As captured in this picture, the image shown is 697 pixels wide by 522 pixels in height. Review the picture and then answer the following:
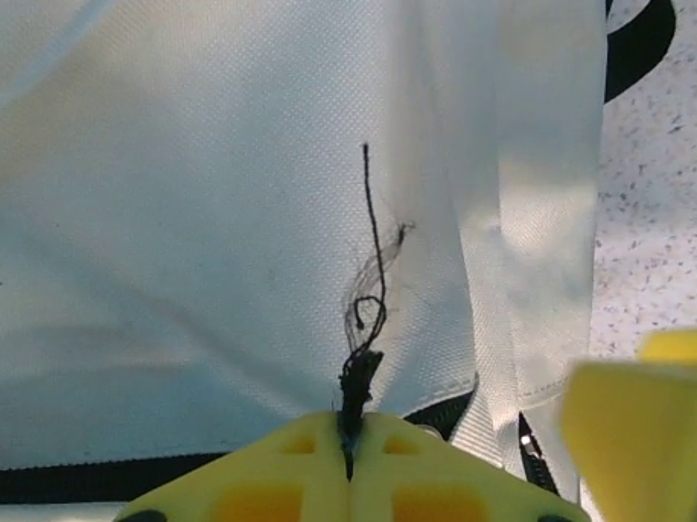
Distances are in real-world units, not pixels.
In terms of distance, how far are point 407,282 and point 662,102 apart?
0.591ft

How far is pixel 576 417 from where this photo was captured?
0.114m

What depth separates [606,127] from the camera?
0.259m

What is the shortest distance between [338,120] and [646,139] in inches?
6.94

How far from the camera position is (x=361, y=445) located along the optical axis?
0.081 metres

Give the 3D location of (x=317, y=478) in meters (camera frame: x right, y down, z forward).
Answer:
(-0.004, 0.026, 0.073)

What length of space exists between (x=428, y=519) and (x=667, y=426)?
0.041 m

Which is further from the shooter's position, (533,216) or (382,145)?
(533,216)

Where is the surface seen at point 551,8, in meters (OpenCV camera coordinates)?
(0.067, -0.083, 0.190)

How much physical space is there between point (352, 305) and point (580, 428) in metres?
0.066

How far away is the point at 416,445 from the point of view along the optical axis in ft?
0.266

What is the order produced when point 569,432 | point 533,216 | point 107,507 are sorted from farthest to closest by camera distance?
point 533,216 → point 107,507 → point 569,432

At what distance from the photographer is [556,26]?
0.192 m

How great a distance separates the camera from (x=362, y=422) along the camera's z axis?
87mm

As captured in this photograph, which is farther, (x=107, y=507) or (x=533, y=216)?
(x=533, y=216)

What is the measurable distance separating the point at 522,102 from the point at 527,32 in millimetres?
23

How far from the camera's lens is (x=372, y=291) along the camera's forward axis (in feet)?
0.529

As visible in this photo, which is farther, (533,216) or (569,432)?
(533,216)

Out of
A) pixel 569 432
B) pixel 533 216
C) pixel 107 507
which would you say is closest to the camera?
pixel 569 432

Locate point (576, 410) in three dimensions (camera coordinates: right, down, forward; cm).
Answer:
(4.4, 2.8, 11.5)

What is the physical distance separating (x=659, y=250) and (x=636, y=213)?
0.021 m

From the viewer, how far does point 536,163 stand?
0.196 meters

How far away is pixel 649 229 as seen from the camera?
268 millimetres
